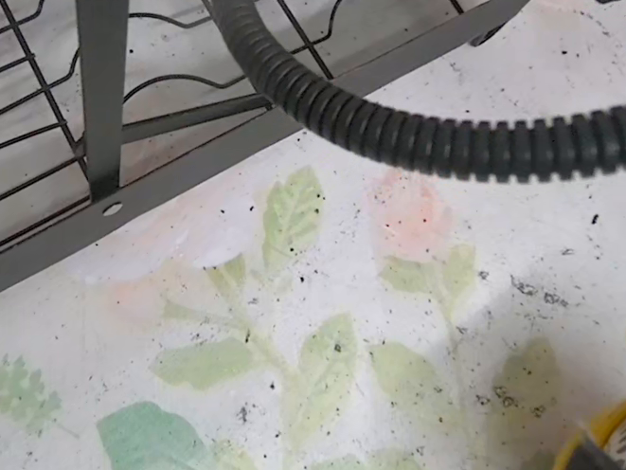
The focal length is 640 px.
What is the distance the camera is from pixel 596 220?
1.211 ft

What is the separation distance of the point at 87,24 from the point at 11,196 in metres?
0.182

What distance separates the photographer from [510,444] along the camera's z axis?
32.9 centimetres

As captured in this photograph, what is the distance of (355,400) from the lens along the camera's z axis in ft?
1.027

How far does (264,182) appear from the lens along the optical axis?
323mm

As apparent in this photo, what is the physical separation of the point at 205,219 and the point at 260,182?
1.34 inches

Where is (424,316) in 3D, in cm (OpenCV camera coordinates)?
(5.3, 3.5, 33.0)

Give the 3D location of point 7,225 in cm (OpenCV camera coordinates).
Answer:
(-14.1, -0.5, 28.4)

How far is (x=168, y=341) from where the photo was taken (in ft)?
0.968

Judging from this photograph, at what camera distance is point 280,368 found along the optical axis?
307 millimetres

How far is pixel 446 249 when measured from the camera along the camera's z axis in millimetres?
342

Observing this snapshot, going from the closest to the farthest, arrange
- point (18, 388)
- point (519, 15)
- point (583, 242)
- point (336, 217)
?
point (18, 388) < point (336, 217) < point (583, 242) < point (519, 15)

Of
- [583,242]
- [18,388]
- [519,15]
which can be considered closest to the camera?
[18,388]

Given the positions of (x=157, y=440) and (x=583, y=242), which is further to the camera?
(x=583, y=242)

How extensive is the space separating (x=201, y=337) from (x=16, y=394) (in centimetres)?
8.1

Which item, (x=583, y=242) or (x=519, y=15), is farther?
(x=519, y=15)

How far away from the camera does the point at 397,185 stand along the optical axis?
0.342 metres

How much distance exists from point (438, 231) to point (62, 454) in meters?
0.202

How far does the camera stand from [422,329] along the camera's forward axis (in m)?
0.329

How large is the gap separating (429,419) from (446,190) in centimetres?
10.7

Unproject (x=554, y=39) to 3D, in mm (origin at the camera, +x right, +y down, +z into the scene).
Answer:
(145, -113, 390)

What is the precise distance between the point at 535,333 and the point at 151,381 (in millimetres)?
191
